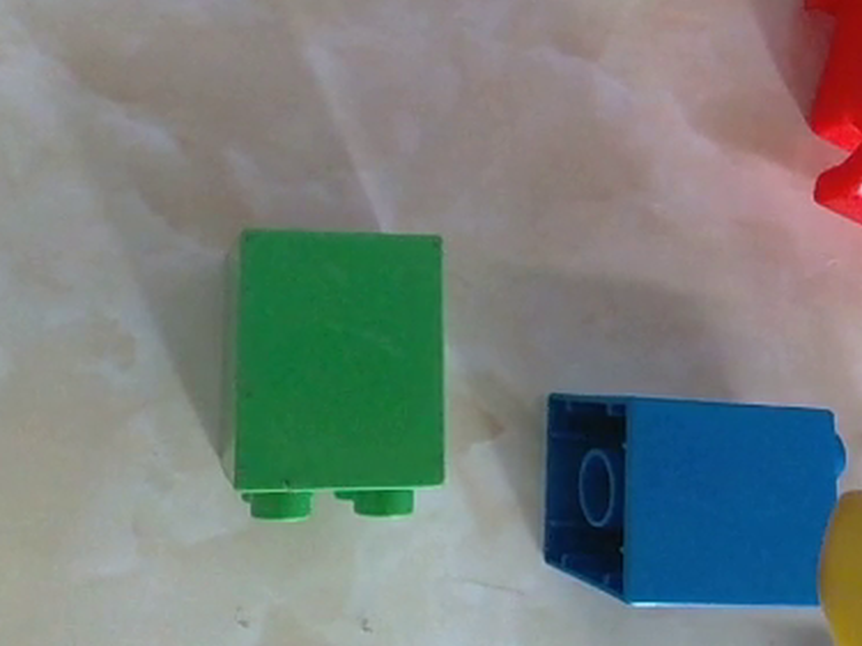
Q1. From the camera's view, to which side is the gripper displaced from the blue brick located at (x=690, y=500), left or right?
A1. left

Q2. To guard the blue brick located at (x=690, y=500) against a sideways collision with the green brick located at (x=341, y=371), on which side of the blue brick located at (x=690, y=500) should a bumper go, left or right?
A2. left

